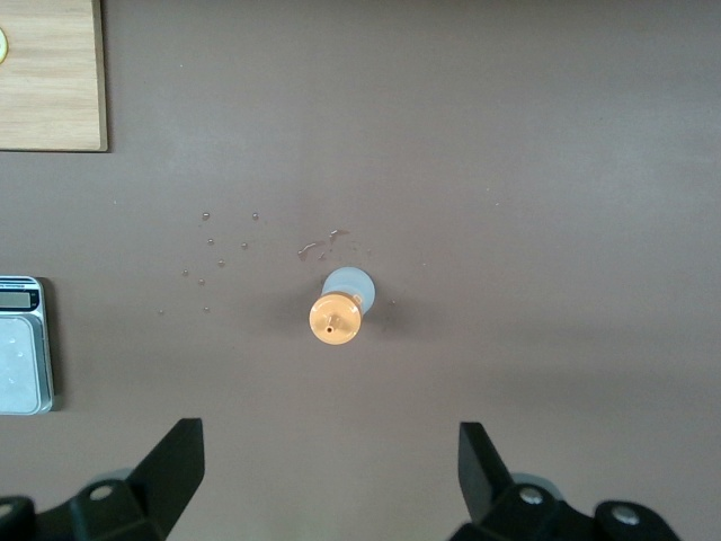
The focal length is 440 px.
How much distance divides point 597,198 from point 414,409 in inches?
14.92

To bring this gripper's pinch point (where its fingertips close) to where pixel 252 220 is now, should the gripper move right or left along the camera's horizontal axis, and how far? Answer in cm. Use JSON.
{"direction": "left", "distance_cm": 14.1}

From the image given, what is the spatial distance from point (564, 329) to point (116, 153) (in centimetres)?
66.1

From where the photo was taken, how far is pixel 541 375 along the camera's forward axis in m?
0.605

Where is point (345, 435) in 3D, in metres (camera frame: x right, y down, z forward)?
(-0.026, 0.238, 0.634)

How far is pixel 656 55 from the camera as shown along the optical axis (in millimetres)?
540

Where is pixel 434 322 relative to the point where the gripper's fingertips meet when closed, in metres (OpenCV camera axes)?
(0.109, 0.010, 0.439)

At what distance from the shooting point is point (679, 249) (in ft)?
1.870

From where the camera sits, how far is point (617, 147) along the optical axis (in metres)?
0.557

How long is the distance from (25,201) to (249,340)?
0.374 m

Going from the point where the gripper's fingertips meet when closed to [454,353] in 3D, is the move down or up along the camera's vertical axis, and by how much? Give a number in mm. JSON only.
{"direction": "down", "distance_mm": 53}

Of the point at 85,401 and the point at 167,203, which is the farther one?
the point at 85,401

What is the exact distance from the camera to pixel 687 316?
1.907 feet

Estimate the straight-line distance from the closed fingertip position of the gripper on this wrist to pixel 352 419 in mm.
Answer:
491

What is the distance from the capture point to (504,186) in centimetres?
57.2

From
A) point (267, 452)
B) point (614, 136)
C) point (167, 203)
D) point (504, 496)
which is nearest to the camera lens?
point (504, 496)

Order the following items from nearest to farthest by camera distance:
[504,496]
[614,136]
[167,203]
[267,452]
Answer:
[504,496] < [614,136] < [167,203] < [267,452]

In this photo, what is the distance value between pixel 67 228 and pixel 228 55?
1.091 ft

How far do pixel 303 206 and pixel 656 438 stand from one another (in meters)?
0.590

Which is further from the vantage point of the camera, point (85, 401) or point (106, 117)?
point (85, 401)

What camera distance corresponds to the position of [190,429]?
141 millimetres

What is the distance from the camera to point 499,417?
616 millimetres

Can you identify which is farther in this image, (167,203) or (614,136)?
(167,203)

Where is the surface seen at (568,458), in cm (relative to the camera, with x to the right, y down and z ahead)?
(29.4, 26.6, 61.9)

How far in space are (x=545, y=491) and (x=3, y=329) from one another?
0.738 m

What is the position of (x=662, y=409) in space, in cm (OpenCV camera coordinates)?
(41.7, 19.1, 60.1)

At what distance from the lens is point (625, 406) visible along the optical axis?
0.604 meters
